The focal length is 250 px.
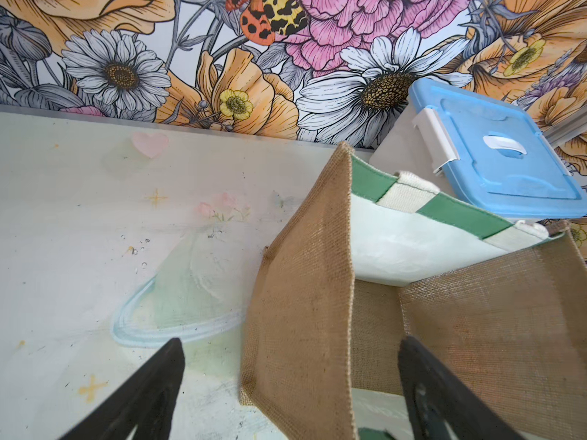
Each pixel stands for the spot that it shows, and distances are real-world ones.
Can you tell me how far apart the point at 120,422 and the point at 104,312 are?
285 millimetres

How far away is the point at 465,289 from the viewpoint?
319 millimetres

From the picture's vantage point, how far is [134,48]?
1.097ft

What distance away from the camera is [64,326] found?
10.61 inches

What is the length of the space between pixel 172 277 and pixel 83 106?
30.2cm

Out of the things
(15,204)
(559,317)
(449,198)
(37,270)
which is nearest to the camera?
(449,198)

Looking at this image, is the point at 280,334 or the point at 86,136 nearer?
the point at 280,334

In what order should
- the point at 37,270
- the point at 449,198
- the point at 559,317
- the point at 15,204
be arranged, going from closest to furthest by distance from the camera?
the point at 449,198, the point at 559,317, the point at 37,270, the point at 15,204

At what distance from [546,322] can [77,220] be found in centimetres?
53.1

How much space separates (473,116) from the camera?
427mm

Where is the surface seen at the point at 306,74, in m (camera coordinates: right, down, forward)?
(0.022, -0.231, 0.413)

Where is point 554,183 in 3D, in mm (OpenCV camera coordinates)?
(458, -59, 426)

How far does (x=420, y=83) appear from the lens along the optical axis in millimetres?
404

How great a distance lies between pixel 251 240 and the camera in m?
0.382

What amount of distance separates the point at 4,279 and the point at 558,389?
0.556m

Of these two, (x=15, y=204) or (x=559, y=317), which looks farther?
(x=15, y=204)

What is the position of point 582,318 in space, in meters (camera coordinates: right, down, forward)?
(0.251, 0.080, 0.214)

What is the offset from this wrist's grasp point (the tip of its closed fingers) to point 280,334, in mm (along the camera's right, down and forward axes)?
(-12, 46, 122)

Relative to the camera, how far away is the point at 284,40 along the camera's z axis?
360 millimetres

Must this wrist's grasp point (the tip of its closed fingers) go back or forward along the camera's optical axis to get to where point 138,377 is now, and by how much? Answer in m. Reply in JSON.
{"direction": "back", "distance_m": 0.021}

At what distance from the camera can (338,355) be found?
13.2 centimetres

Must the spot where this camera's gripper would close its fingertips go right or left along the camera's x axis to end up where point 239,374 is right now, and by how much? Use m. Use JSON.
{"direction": "left", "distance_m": 0.066}

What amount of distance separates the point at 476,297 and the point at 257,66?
43.3 centimetres

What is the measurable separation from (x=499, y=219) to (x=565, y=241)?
0.267 feet

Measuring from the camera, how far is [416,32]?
1.253ft

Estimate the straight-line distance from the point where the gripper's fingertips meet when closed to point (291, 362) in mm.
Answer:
104

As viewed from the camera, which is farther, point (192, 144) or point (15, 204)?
point (192, 144)
